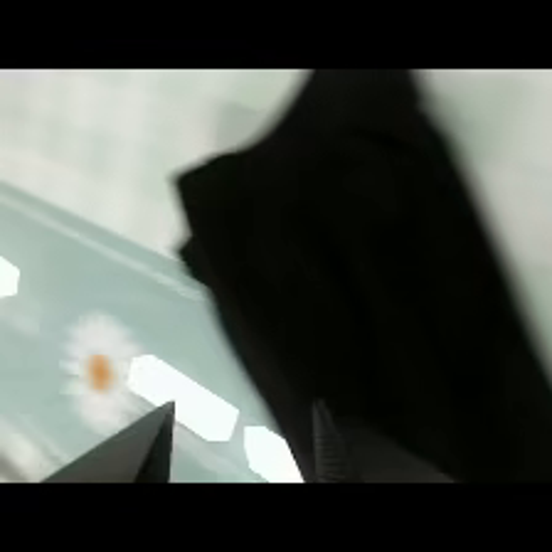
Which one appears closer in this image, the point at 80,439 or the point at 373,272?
the point at 373,272

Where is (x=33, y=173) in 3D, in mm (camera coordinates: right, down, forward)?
(-206, -133, 565)

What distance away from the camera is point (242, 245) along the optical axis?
1.134 feet

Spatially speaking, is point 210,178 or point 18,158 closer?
point 210,178

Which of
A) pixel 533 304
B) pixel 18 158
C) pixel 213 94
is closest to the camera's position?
pixel 533 304

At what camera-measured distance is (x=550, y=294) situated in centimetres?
27.6

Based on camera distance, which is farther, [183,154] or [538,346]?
[183,154]

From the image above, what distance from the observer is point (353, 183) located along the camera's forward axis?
33.2cm

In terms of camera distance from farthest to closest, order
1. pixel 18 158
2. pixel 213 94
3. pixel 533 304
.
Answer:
pixel 18 158 → pixel 213 94 → pixel 533 304

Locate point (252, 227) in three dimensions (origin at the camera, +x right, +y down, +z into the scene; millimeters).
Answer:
(8, -48, 346)

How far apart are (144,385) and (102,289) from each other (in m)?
0.097

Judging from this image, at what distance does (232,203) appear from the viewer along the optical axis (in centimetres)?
34.9

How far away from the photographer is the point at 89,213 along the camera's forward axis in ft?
1.685

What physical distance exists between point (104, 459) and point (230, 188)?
23.9cm

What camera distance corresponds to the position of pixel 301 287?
1.118 feet

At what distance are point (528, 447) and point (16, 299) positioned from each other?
525 millimetres

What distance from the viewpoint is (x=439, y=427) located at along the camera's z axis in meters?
0.321

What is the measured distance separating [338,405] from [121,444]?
0.204 m

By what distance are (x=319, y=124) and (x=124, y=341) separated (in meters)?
0.267

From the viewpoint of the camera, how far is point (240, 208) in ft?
1.142

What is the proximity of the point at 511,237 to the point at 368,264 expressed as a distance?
0.079m

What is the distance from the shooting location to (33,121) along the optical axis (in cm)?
55.1

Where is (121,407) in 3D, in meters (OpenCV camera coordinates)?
(-0.110, 0.095, 0.529)
